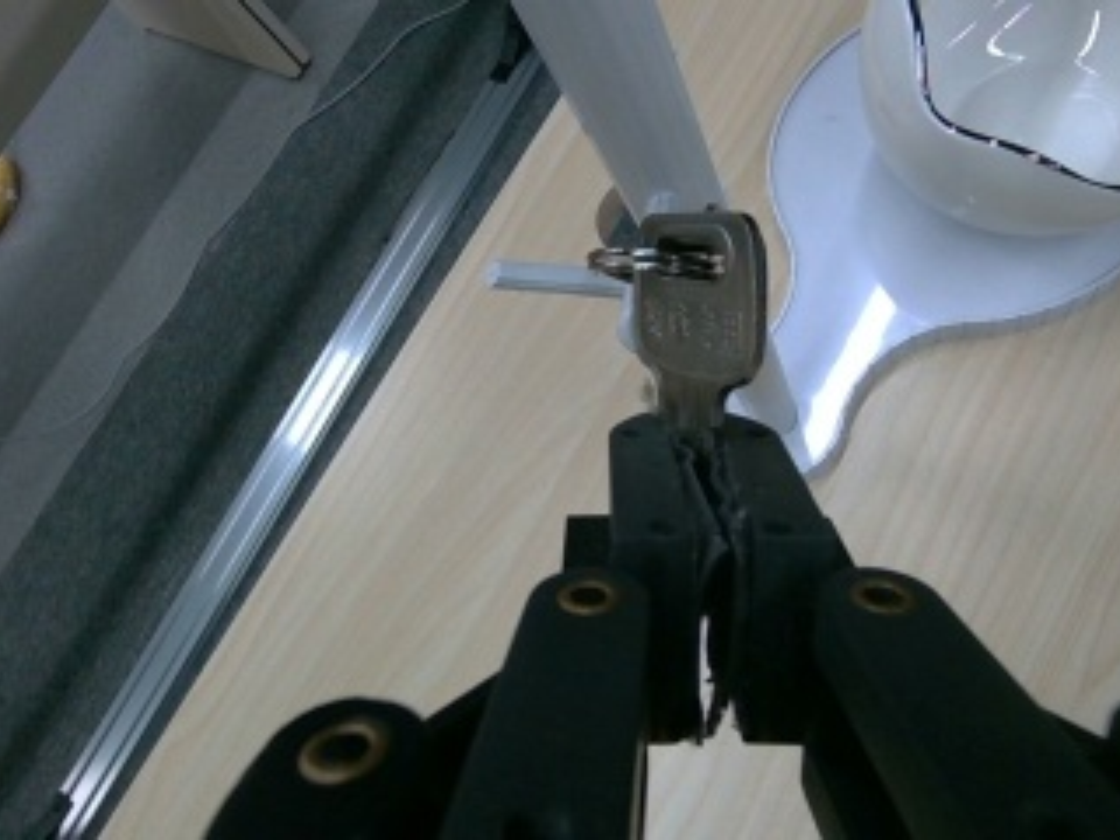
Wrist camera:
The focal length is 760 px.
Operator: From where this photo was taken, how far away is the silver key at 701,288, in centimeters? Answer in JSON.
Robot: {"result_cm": 10.7}
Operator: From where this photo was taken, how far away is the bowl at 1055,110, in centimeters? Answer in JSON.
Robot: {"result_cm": 31.7}
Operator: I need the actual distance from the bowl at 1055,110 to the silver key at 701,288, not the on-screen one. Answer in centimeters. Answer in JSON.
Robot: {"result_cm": 29.2}
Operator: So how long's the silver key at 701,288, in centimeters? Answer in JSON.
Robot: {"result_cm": 3.1}
